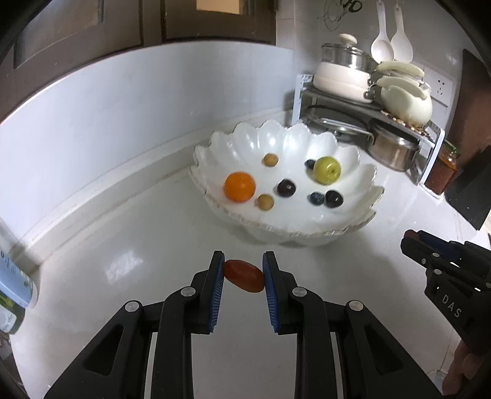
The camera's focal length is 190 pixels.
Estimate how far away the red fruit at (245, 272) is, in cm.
11.3
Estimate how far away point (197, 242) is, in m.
0.236
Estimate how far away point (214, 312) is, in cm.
7.2
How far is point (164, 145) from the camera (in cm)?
31.4
